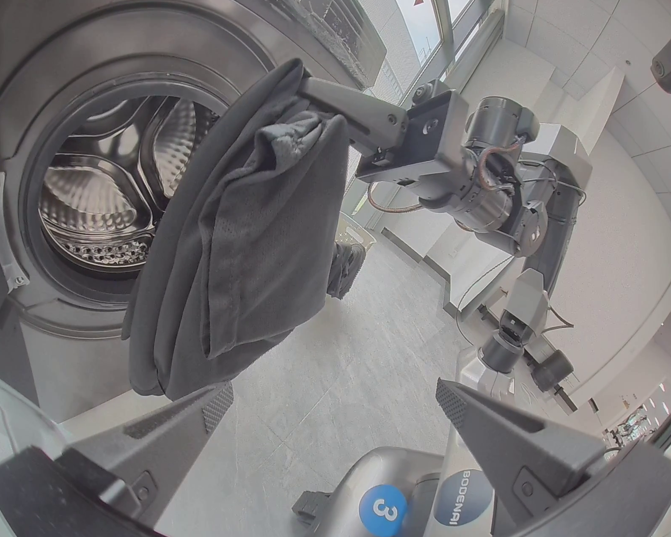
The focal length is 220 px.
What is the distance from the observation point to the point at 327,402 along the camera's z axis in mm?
648

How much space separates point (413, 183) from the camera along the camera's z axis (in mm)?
161

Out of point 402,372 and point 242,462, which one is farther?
point 402,372

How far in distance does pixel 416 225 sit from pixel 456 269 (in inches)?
27.65

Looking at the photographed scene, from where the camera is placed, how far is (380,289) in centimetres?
145.9

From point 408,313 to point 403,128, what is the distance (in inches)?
55.79

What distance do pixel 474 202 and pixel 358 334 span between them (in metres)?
0.903

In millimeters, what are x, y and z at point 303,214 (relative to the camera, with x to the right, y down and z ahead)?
(-17, -29, 117)

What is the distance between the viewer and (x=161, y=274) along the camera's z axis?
0.121m

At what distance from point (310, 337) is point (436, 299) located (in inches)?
58.86

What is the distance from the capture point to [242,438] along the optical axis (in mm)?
438

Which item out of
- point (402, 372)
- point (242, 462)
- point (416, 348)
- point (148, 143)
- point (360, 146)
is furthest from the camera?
point (416, 348)

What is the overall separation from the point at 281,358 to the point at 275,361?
0.091ft

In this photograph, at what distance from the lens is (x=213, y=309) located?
108 mm

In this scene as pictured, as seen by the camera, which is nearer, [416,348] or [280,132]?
[280,132]

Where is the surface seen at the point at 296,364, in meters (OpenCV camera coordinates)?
(-0.131, 0.327, 0.703)

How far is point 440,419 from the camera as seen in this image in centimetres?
81.0

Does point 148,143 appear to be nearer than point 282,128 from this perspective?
No

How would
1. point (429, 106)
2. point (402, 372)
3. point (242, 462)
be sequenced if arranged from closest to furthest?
point (429, 106), point (242, 462), point (402, 372)

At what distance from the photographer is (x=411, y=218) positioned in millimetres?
2374

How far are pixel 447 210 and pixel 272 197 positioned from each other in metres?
0.149

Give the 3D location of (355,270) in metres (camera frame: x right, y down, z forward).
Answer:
(0.087, 0.008, 0.948)

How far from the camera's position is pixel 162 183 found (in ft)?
1.418
